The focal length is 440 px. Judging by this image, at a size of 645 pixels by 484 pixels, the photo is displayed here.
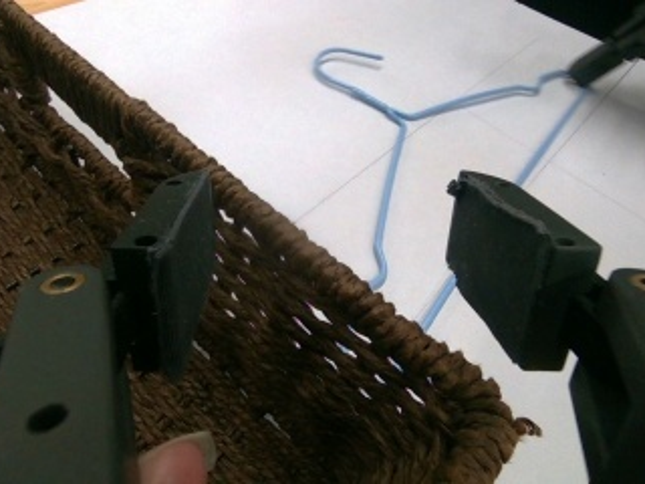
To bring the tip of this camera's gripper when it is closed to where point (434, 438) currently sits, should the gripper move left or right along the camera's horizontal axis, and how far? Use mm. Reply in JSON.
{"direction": "right", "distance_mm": 27}

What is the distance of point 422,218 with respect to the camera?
0.962ft

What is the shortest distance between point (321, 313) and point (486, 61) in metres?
0.393

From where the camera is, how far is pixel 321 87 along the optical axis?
0.360 meters

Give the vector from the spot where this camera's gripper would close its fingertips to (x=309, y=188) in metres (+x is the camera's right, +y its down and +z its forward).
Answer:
(-0.009, -0.031, 0.184)

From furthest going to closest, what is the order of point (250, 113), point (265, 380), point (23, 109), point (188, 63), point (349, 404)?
point (188, 63)
point (250, 113)
point (23, 109)
point (265, 380)
point (349, 404)

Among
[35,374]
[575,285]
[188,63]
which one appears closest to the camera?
[35,374]

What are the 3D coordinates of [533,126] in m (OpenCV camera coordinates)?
(0.179, -0.099, 0.380)

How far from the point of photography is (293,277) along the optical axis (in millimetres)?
126

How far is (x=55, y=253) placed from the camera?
22.6 centimetres

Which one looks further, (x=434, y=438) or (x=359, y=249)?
(x=359, y=249)

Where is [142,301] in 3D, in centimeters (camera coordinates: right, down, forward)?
(-3.2, 1.1, 7.7)

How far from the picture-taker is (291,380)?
157 millimetres

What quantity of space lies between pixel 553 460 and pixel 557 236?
0.604 ft

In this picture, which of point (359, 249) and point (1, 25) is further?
point (359, 249)

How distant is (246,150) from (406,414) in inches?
8.91

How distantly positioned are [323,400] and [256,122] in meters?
0.230

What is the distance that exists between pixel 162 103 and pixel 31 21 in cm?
14.5

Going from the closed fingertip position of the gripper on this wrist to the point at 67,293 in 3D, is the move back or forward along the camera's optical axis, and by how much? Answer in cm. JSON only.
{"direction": "back", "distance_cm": 3.8}

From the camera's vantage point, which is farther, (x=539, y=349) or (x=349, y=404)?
(x=349, y=404)

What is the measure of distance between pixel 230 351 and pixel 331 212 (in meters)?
0.120

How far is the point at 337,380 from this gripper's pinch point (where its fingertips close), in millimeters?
55

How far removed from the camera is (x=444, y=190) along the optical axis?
313 mm

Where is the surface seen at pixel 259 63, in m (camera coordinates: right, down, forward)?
(-0.053, -0.150, 0.365)

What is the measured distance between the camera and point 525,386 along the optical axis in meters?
0.234

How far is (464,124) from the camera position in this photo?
1.196 ft

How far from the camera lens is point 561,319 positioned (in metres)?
0.083
